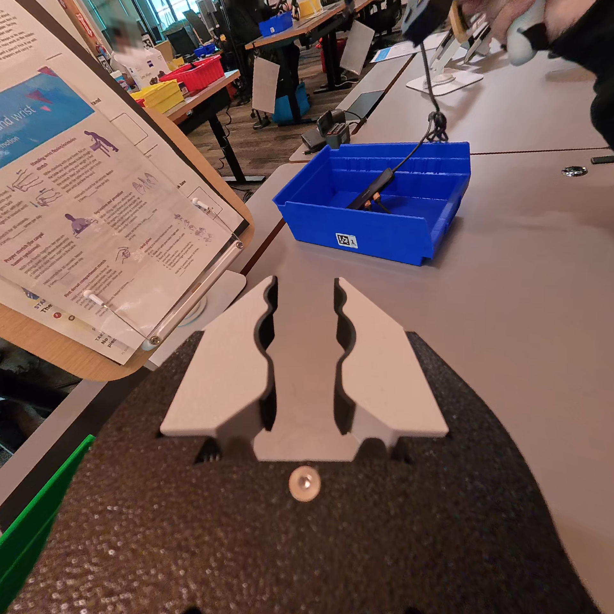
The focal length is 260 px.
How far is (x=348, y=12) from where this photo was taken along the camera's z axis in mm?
2867

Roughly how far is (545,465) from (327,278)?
357 mm

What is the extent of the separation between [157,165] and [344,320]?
15.98 inches

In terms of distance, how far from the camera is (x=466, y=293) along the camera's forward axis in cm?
37.9

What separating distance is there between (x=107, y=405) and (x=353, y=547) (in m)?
0.526

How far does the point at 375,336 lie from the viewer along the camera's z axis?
9.3cm

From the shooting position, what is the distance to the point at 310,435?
12.57 inches

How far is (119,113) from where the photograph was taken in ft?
1.124

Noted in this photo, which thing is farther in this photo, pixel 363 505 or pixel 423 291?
pixel 423 291

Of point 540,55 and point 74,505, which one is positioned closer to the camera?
point 74,505

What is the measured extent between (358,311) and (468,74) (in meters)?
1.209

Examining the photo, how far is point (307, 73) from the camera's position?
4.535m

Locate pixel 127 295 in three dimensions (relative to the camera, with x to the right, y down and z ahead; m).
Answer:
(-0.231, -0.015, 0.331)

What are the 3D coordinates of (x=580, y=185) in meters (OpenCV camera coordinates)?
(0.473, -0.209, 0.445)

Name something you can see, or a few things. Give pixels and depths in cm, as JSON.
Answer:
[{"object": "grey table", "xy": [498, 332], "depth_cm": 33.3}, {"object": "printed sheet", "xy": [116, 216], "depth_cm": 33.3}, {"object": "green panel", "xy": [33, 531], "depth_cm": 25.3}, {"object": "blue bin", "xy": [365, 229], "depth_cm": 42.0}, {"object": "black hub", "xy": [372, 189], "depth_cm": 49.9}]

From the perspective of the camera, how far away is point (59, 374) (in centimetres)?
156.7

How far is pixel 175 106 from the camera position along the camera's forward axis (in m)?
1.616
